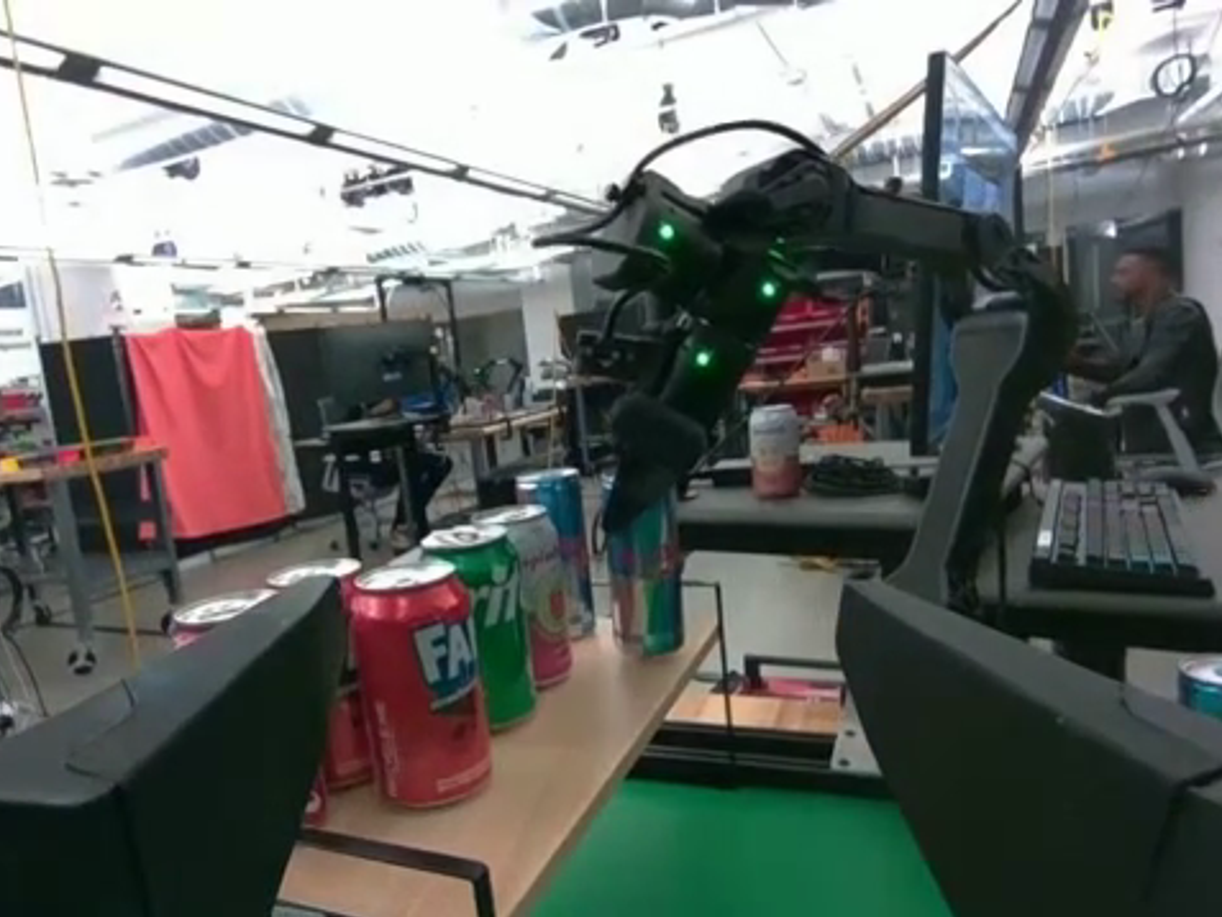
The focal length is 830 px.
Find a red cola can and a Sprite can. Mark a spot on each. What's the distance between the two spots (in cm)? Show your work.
Red cola can: at (347, 767), depth ~ 45.8 cm
Sprite can: at (472, 546), depth ~ 50.3 cm
Gap across the image ~ 13.6 cm
Depth gap = 50.3 - 45.8 = 4.5 cm
Distance = sqrt(gap across the image**2 + depth gap**2) = sqrt(13.6**2 + 4.5**2) = 14.3 cm
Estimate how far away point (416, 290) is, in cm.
520.4
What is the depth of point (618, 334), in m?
0.56
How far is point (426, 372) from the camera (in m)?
4.59
